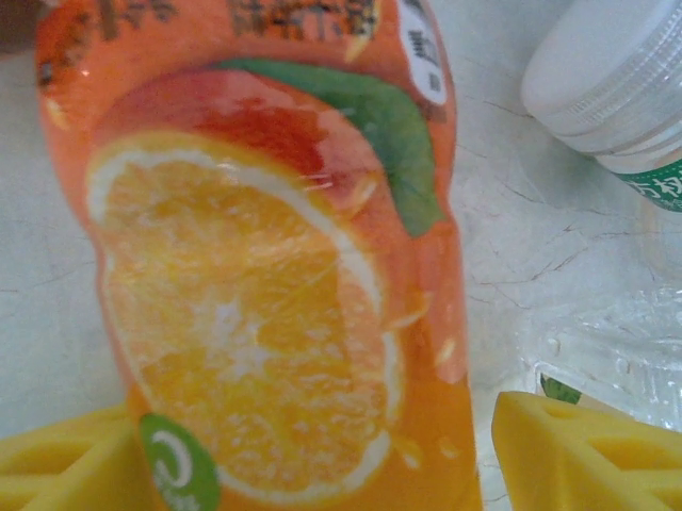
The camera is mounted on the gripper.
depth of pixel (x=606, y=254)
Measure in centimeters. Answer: 12.9 cm
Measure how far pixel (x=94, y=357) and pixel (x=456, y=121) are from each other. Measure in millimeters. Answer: 109 mm
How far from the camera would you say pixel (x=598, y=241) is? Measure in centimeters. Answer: 12.8 cm
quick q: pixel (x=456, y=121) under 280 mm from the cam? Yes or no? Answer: Yes
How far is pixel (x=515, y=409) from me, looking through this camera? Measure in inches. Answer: 3.2 in
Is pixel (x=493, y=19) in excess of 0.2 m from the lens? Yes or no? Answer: No
